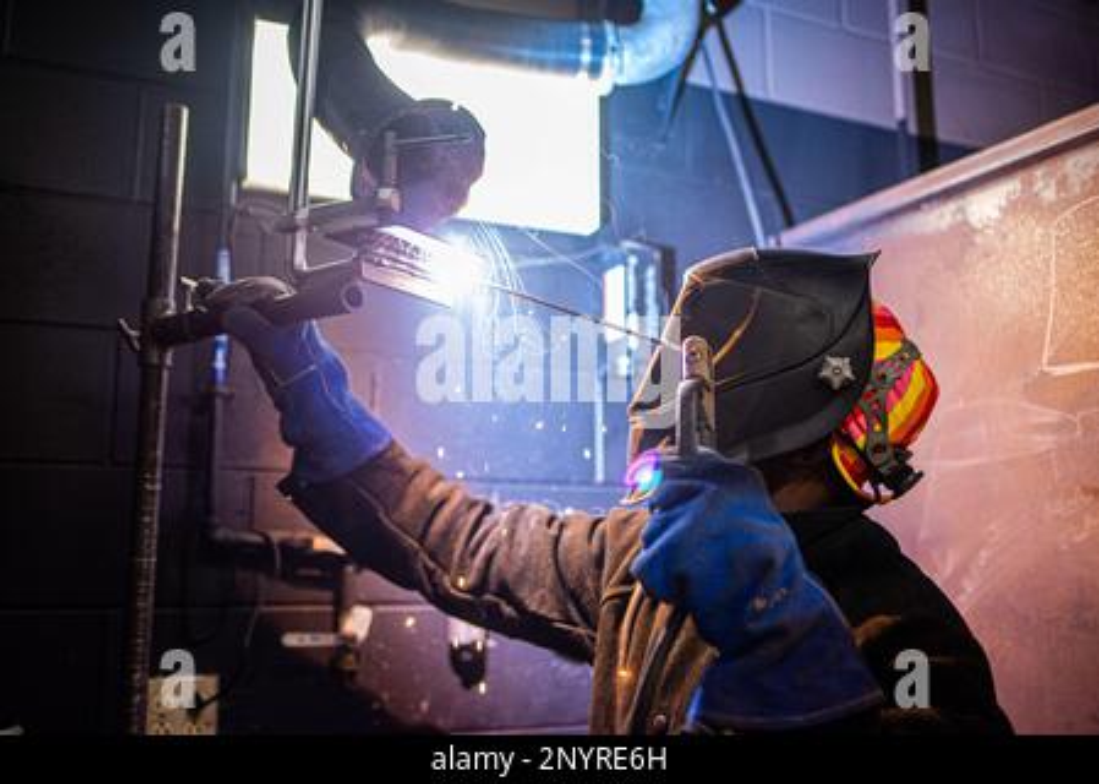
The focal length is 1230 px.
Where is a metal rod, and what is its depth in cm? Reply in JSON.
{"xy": [155, 412], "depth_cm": 160.6}
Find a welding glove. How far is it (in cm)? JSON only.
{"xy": [747, 603], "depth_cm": 125.1}
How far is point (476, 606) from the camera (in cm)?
165.6
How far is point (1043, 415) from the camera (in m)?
1.750
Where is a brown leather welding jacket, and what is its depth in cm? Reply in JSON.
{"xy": [610, 606], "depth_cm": 156.3}
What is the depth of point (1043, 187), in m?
1.776
